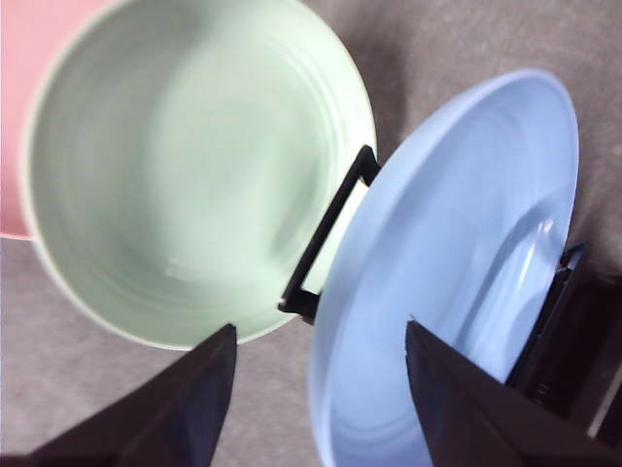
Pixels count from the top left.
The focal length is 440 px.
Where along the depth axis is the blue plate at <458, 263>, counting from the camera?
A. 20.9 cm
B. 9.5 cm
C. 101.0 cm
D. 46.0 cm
A
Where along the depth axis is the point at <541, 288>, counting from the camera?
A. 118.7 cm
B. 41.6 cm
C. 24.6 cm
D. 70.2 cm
C
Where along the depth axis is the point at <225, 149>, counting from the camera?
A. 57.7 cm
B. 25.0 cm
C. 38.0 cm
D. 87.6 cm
B
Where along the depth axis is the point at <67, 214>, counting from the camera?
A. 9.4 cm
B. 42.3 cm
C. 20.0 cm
C
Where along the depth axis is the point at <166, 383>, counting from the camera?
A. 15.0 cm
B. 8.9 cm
B
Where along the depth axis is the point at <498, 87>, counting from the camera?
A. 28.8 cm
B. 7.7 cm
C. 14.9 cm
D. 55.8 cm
C
